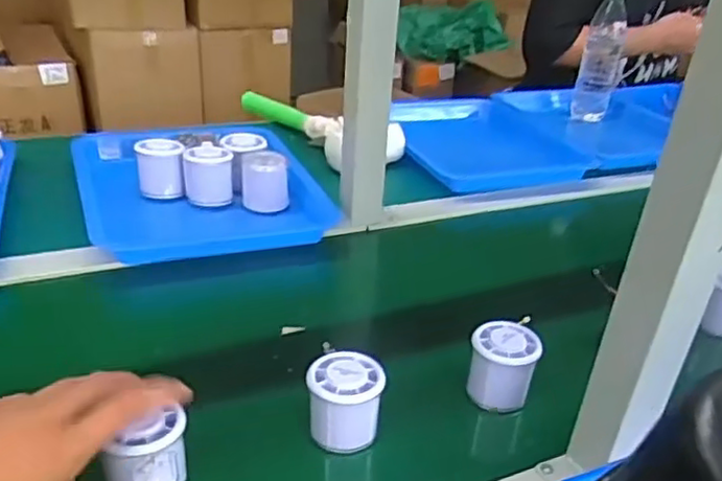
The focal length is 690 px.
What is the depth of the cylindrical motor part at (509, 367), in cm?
59.0
